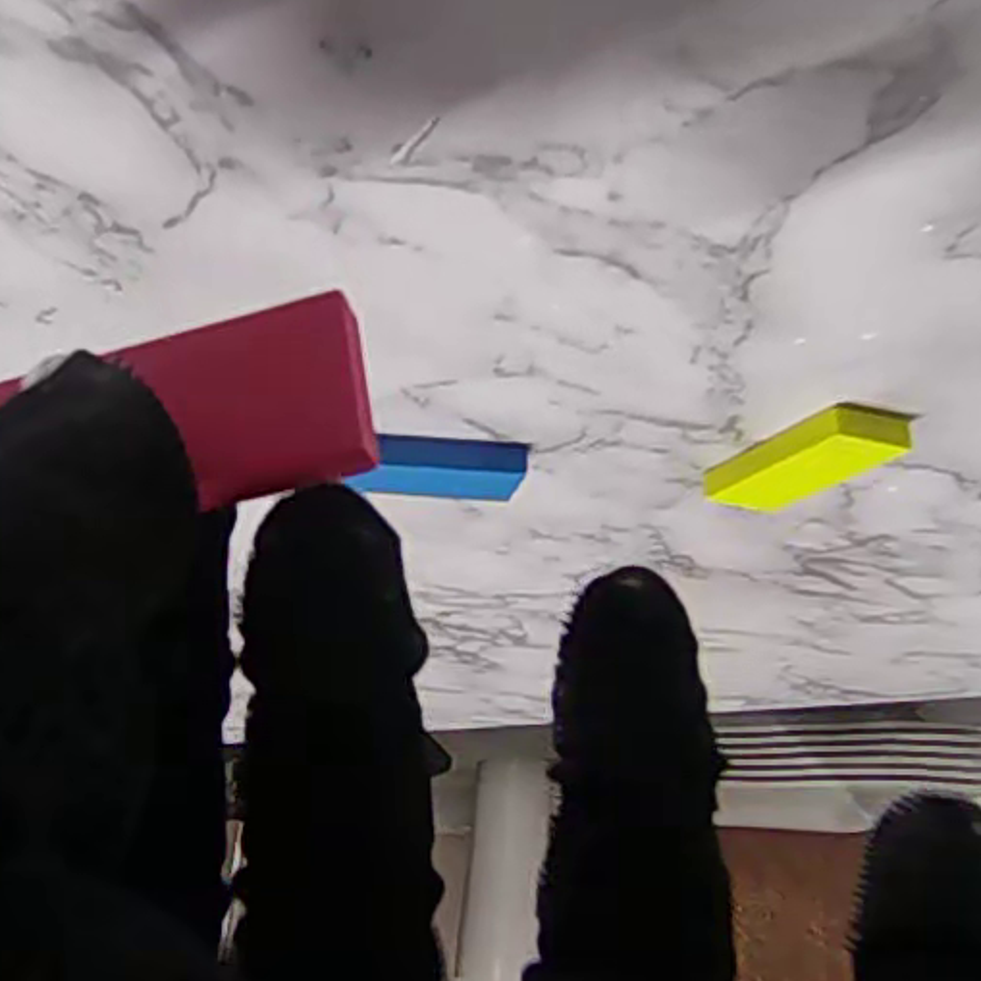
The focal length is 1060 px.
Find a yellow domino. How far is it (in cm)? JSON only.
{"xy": [856, 436], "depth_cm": 21.6}
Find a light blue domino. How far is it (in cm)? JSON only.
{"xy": [461, 469], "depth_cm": 24.0}
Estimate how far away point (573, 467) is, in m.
0.26
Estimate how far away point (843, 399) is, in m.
0.21
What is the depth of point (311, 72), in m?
0.13
